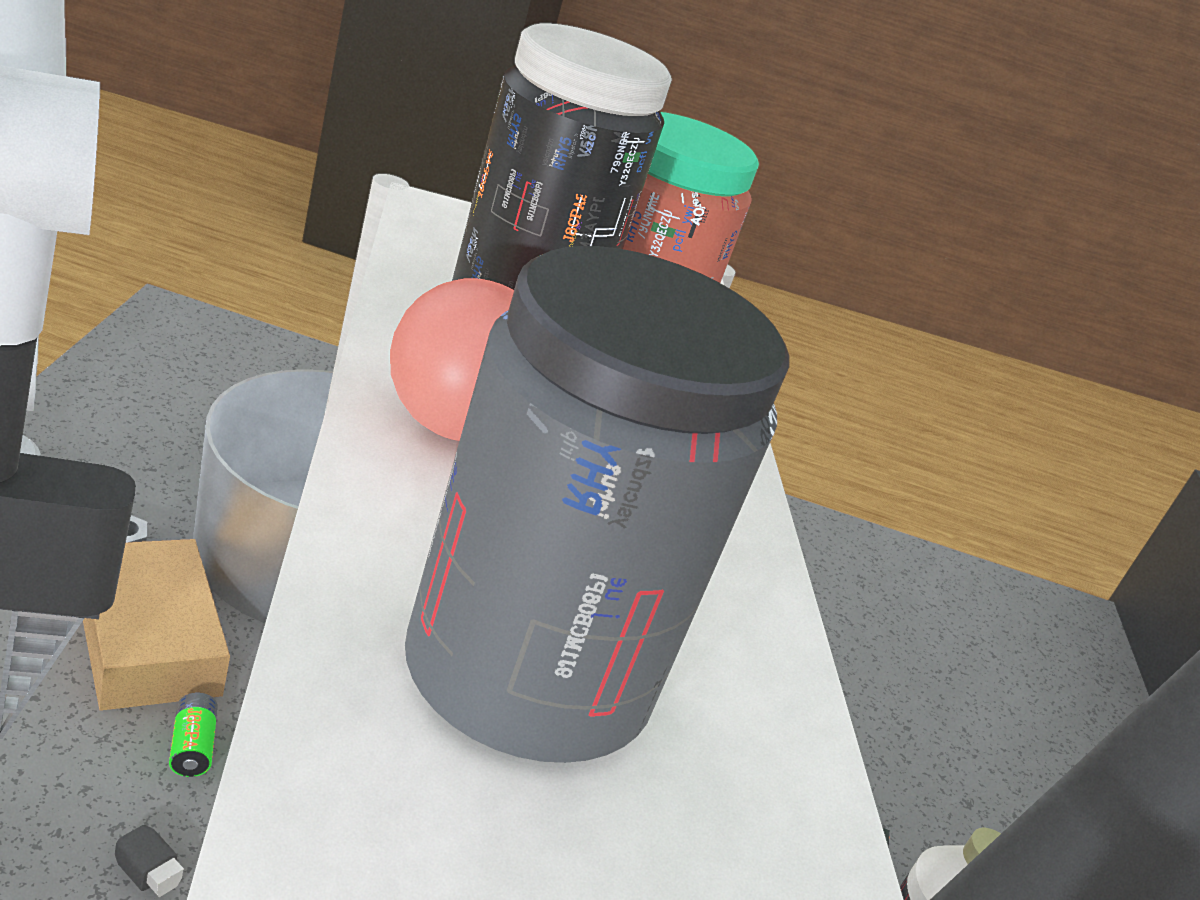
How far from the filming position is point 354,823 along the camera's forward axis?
329 mm

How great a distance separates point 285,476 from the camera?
3.498ft

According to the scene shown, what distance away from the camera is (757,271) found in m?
3.487

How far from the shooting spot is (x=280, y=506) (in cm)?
86.5

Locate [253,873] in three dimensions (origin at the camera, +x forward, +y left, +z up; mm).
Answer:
(307, 87, -106)

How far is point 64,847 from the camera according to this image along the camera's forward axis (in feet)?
2.375

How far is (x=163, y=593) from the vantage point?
2.829ft

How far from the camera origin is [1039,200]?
3.346 metres

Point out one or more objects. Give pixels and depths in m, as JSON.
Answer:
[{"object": "box", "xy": [158, 630], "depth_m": 0.832}, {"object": "plug", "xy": [148, 860], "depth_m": 0.710}]

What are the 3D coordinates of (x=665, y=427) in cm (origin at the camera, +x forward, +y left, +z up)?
(30.1, -1.6, 0.6)

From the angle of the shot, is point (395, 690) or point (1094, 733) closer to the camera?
point (395, 690)

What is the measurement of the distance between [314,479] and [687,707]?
159 mm

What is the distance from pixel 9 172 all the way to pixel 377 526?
177 mm

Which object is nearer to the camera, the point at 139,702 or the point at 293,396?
the point at 139,702

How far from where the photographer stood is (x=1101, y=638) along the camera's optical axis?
4.103 ft

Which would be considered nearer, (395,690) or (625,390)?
(625,390)

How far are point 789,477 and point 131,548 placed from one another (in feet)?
6.216

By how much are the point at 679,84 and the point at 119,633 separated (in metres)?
2.685
